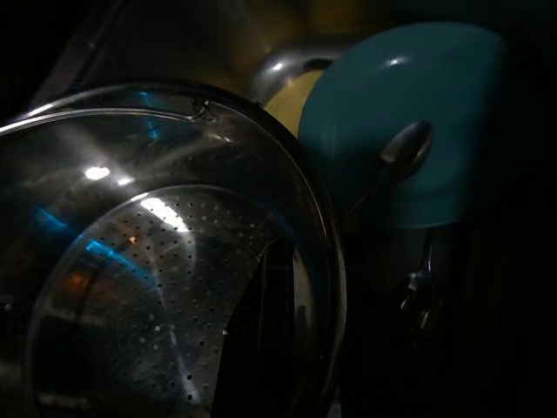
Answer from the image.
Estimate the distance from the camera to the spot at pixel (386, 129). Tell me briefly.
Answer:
Its depth is about 35.1 cm.
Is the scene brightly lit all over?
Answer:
No, most of the scene is dark.
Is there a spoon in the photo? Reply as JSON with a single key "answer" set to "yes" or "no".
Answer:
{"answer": "yes"}
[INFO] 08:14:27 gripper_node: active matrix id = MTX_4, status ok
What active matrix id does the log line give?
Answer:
The active matrix id is MTX_4.
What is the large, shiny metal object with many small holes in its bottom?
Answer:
It is a metal colander.
